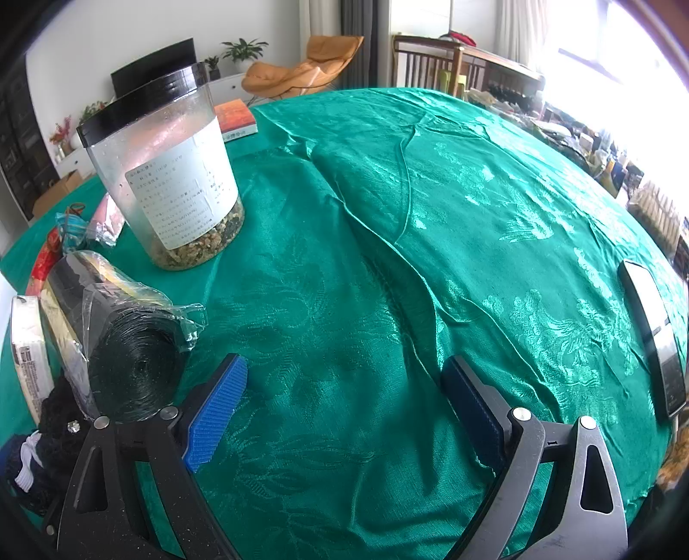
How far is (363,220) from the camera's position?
0.566 feet

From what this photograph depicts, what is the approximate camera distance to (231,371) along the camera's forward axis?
3.76 inches

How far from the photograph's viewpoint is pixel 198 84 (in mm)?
94

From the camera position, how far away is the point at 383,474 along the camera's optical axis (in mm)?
86

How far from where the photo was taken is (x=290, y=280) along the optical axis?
146 mm

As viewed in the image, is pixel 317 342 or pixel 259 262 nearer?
pixel 317 342

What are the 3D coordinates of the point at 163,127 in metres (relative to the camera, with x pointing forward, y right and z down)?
(0.090, -0.085, -0.076)

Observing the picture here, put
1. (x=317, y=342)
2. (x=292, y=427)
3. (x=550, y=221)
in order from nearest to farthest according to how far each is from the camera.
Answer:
(x=292, y=427) < (x=317, y=342) < (x=550, y=221)

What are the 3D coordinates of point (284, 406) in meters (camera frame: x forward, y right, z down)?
(0.105, -0.025, 0.052)

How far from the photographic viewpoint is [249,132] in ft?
0.93

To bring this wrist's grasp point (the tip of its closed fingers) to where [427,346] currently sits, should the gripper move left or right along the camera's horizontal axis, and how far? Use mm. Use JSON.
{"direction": "right", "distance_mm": 40}

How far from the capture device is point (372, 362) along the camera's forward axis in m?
0.12

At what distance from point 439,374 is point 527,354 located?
5.4cm

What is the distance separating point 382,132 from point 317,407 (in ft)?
0.98

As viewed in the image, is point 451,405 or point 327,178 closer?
point 451,405

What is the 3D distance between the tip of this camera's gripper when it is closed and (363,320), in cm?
2.2

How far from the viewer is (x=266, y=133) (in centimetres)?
28.5

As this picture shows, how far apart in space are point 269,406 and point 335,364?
36mm

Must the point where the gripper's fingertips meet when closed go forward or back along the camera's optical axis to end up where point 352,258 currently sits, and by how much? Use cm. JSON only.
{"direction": "forward", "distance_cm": 2.5}

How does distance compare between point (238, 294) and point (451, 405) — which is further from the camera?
point (238, 294)

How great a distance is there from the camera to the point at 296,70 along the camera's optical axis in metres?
1.27

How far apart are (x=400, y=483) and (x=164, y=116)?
0.633 ft

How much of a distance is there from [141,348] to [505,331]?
0.17 meters

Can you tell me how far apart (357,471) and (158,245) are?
16.3cm

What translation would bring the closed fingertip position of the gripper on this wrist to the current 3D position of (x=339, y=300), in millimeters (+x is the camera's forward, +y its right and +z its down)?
(8, -2, -29)

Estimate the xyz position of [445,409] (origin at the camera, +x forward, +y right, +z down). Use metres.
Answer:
(0.100, 0.045, 0.054)

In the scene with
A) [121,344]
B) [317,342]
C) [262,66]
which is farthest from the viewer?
[262,66]
